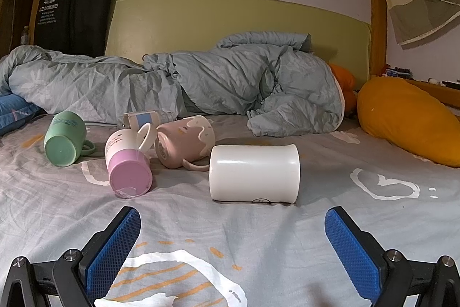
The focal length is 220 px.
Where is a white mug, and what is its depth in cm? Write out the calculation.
Pixel: (262, 174)
Edge pixels: (209, 173), (300, 173)
Size in pixels = 300 - 209 = 91 px
Real size ≈ 11.1 cm
Depth = focal length · real size / size in pixels = 220 · 11.1 / 91 = 26.8 cm
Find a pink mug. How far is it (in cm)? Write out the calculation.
Pixel: (186, 140)
Edge pixels: (183, 166), (187, 117)
Size in pixels = √((187 - 183)² + (166 - 117)²) = 49 px
Real size ≈ 8.8 cm
Depth = focal length · real size / size in pixels = 220 · 8.8 / 49 = 39.5 cm
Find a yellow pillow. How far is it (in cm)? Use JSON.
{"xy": [398, 112], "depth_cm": 55.6}
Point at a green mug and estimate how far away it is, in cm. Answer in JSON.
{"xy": [64, 140], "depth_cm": 31.7}
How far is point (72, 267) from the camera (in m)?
0.054
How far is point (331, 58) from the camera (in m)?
1.057
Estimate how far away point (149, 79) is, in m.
0.659
